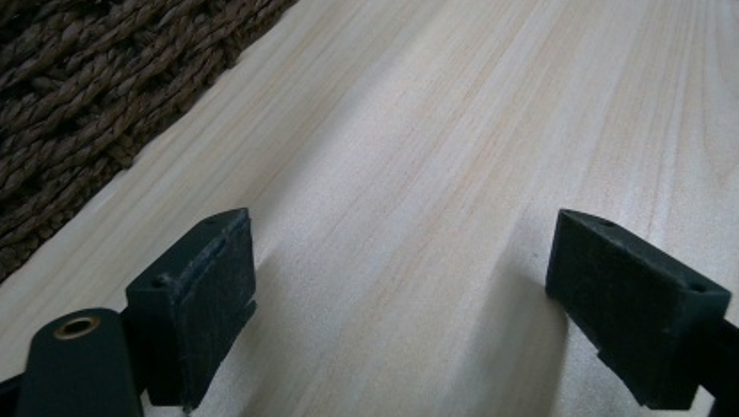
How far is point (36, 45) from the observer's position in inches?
3.48

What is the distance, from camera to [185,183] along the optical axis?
11.8 centimetres

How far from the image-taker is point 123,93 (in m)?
0.11

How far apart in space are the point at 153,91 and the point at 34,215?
1.81 inches

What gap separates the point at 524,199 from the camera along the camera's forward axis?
0.12 meters

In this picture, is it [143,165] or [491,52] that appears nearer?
[143,165]

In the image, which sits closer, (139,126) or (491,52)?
(139,126)

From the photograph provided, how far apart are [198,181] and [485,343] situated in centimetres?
9.5

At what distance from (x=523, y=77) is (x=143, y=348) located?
14.2cm

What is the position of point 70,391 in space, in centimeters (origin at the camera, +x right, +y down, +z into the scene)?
(-3.6, 2.2, 4.6)

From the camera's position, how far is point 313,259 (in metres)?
0.11

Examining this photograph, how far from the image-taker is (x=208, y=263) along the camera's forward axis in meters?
0.07

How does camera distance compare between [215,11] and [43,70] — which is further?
[215,11]

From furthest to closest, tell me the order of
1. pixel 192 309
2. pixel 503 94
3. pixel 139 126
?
pixel 503 94
pixel 139 126
pixel 192 309

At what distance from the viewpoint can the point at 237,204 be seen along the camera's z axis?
4.53 inches

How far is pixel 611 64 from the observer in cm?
14.5

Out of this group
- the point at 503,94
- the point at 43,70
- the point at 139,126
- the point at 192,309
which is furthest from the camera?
the point at 503,94

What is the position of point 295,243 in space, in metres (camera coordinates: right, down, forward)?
(-0.021, 0.010, 0.110)

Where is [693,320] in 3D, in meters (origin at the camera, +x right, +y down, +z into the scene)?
(0.050, 0.017, 0.059)

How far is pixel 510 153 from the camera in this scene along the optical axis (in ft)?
0.41

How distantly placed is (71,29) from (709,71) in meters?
0.20

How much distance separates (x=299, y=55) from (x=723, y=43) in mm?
164

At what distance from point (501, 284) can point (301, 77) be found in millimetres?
98
